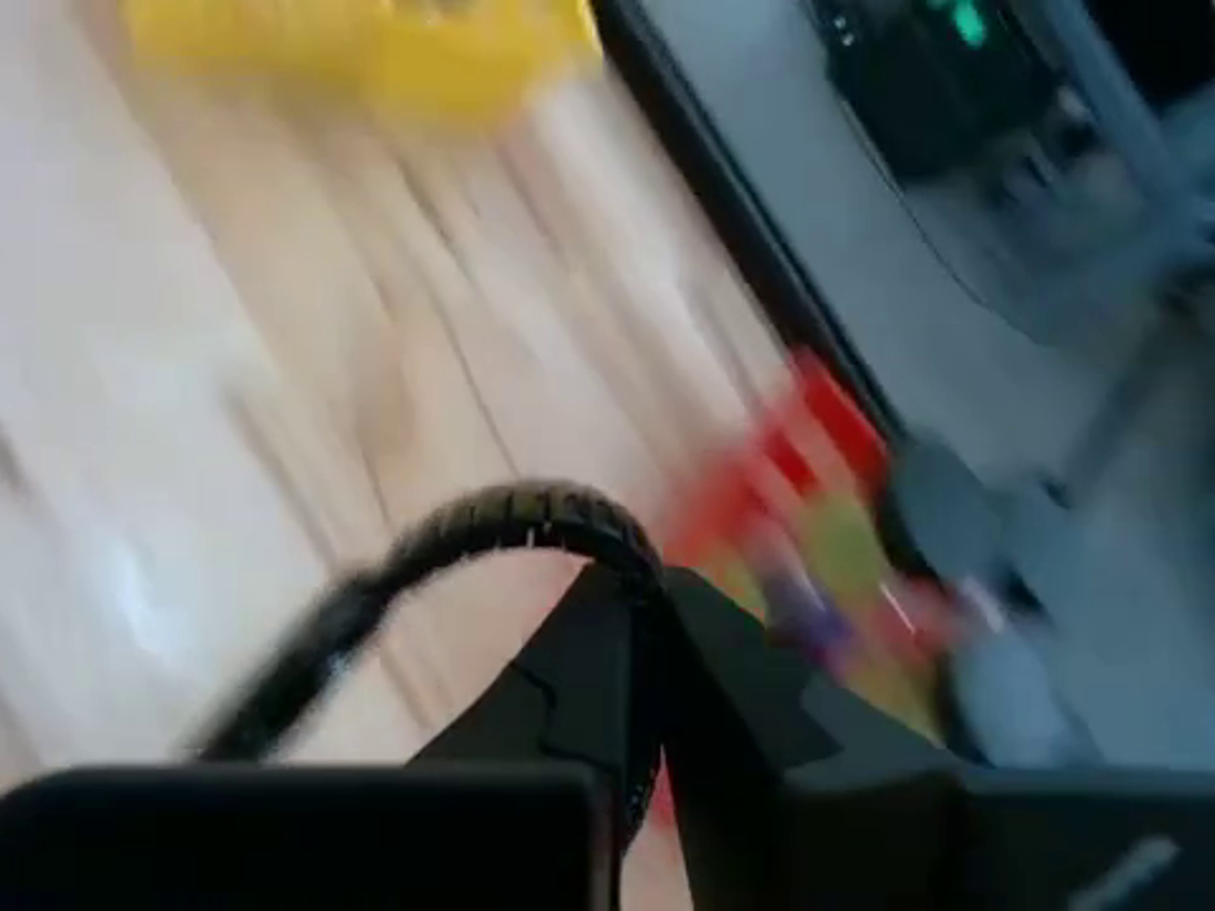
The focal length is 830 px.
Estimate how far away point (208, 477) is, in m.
0.215
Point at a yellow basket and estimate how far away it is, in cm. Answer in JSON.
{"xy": [441, 59], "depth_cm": 26.9}
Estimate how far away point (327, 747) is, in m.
0.209
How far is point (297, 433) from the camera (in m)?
0.234
